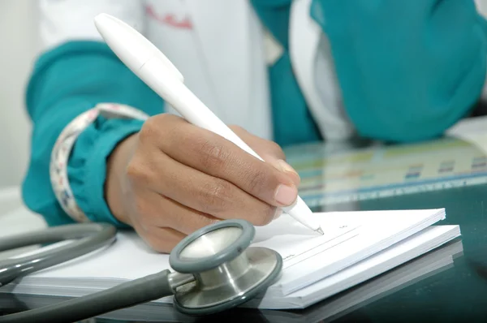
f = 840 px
sensor-to-beaded bracelet distance:
19.3 inches
the white pen depth value:
14.4 inches
depth at the spot at pixel (420, 18):
22.9 inches
